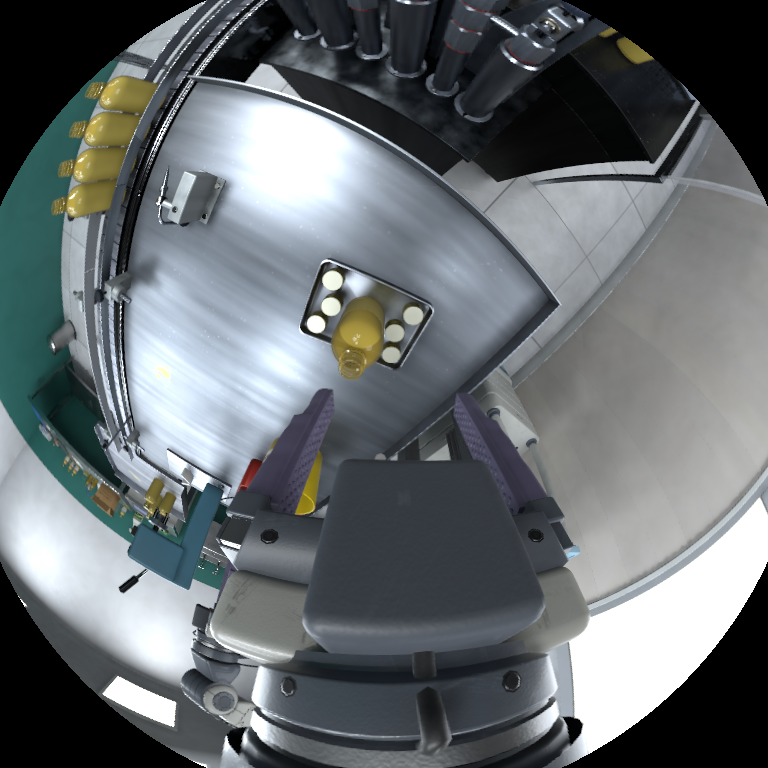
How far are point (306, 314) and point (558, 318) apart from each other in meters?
1.479

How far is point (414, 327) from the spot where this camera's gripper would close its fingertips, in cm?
23.1

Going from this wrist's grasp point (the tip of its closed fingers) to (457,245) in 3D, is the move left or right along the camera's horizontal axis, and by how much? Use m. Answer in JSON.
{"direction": "right", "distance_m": 0.092}

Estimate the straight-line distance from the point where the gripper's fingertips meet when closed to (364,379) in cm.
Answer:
27.2

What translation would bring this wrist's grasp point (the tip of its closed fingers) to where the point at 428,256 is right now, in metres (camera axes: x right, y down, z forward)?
(0.053, -0.185, 0.145)

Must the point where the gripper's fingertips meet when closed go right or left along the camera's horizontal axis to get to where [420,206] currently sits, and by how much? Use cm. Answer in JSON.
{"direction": "right", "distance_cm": 4.0}

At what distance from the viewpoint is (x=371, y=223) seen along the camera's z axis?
28.8cm

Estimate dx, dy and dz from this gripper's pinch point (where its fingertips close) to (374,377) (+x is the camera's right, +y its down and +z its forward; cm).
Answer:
(-2.3, -2.3, 26.6)

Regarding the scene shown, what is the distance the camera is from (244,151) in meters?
0.210

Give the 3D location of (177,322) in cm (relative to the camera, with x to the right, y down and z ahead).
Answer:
(-39.7, -11.8, 36.7)

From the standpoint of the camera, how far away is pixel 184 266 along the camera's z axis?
1.005 feet

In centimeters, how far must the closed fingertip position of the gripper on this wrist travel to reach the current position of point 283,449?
8.6

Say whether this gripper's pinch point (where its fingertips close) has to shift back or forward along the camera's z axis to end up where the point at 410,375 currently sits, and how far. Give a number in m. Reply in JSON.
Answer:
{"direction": "forward", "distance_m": 0.261}

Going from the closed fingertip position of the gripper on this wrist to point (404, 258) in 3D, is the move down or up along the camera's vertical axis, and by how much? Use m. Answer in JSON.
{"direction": "up", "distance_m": 0.182}

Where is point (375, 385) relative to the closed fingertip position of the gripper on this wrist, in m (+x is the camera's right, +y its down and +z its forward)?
(-0.022, -0.010, 0.276)

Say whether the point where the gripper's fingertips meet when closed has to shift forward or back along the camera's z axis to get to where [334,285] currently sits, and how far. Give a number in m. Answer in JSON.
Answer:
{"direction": "forward", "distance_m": 0.150}

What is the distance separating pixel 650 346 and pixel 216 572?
3960 millimetres

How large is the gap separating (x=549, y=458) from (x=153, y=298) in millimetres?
1498

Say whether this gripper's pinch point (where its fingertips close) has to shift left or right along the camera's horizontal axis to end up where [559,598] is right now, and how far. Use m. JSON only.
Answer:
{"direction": "right", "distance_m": 0.030}

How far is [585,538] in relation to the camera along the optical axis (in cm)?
64.1
